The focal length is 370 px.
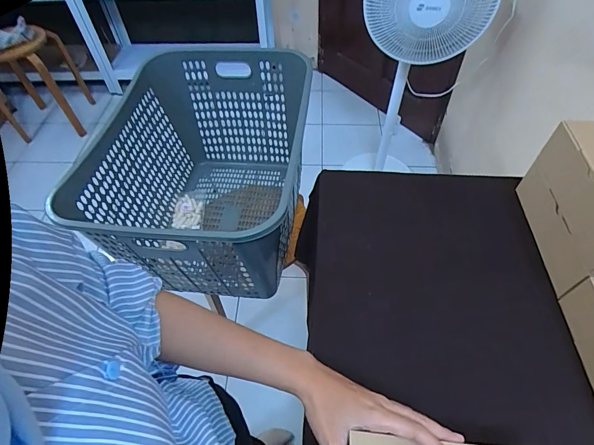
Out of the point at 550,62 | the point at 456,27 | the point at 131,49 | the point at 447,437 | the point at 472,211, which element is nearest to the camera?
the point at 447,437

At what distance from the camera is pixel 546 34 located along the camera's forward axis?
1.079 metres

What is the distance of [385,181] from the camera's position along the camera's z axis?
65.0 cm

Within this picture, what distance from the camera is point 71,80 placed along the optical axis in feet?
6.684

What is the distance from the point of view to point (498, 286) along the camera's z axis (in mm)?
540

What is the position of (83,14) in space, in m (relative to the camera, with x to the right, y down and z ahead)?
(-1.023, -0.996, 1.785)

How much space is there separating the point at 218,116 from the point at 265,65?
0.225 meters

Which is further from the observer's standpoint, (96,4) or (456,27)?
(96,4)

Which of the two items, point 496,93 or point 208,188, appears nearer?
point 208,188

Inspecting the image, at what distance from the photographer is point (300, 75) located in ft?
2.962

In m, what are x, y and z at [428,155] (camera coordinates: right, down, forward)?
(0.677, -0.347, 1.916)

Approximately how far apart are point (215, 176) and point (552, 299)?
0.900 m

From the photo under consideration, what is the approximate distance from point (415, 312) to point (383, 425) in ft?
0.688

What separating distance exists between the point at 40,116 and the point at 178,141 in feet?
4.967

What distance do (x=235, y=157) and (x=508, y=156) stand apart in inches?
44.95

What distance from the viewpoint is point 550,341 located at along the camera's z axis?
49.0 centimetres

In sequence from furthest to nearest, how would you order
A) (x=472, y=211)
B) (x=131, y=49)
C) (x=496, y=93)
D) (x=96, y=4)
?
(x=131, y=49), (x=96, y=4), (x=496, y=93), (x=472, y=211)

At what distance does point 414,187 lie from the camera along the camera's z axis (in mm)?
639

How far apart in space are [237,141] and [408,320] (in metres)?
0.792

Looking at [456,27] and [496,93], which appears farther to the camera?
[496,93]

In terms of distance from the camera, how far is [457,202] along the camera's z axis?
62.6 centimetres

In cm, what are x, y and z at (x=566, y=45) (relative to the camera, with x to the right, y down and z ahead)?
(79.9, -52.4, 110.4)

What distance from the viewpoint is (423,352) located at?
0.485 m
